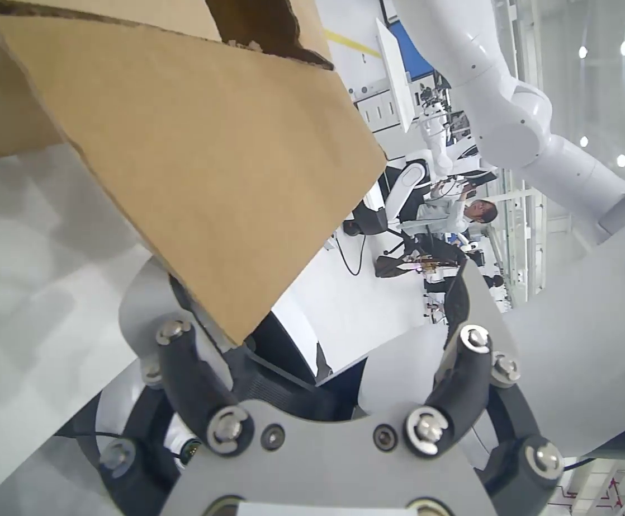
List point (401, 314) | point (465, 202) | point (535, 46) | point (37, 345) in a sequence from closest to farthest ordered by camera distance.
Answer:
point (37, 345) → point (465, 202) → point (401, 314) → point (535, 46)

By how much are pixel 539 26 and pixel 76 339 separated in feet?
22.933

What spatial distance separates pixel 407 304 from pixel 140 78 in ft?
12.363

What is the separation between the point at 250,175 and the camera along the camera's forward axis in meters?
0.136

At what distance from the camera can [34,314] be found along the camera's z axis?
190 millimetres

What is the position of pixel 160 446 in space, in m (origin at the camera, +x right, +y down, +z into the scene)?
(-0.044, 0.054, 0.077)

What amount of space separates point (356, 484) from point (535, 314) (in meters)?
0.407

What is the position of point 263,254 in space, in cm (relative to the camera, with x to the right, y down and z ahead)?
(-2.3, -0.2, 12.8)

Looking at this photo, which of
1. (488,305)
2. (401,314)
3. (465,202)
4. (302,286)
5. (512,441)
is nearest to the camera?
(512,441)

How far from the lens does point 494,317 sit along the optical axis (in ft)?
0.288

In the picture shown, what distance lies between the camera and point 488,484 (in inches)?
2.38

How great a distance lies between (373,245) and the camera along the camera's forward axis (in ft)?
8.995

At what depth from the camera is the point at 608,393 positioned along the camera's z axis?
23.6 cm

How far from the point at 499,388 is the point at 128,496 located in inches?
3.96

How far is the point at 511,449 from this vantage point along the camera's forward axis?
63mm

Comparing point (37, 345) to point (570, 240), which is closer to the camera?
point (37, 345)

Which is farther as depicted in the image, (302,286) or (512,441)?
(302,286)

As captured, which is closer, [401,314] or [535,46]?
[401,314]

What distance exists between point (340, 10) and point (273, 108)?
146.67 inches

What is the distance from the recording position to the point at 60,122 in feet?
0.255

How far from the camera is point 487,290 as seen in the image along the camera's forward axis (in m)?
0.098

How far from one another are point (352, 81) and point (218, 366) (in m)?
3.431

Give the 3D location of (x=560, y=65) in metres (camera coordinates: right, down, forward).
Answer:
(4.477, -3.477, 4.101)
